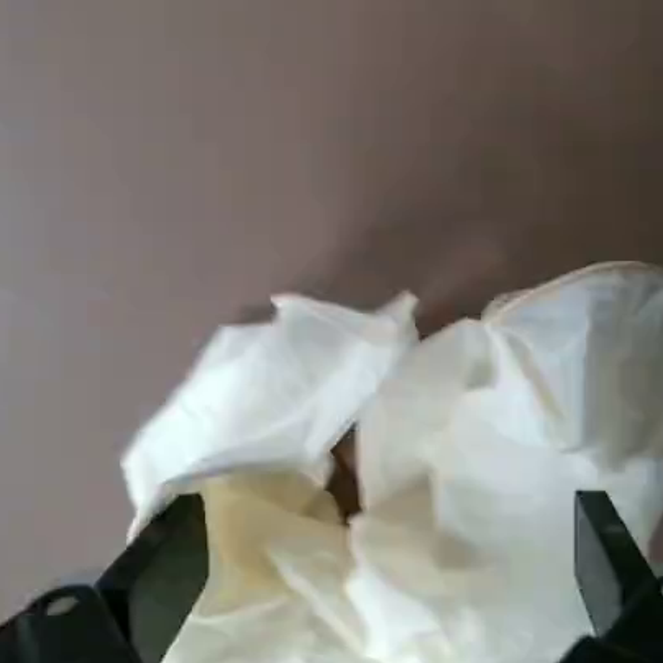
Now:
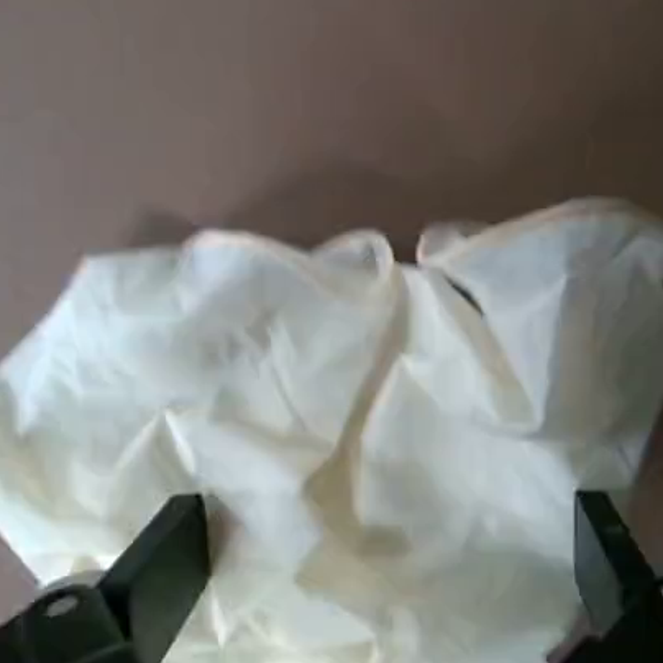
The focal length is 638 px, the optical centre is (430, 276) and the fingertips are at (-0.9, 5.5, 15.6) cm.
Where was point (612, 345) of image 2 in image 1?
[644, 379]
